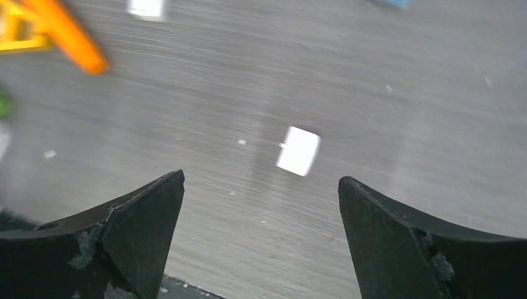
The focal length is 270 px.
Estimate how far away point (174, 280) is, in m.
0.340
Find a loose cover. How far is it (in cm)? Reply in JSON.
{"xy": [299, 151], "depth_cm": 30.8}
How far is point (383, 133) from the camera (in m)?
0.292
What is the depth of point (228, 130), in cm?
32.4
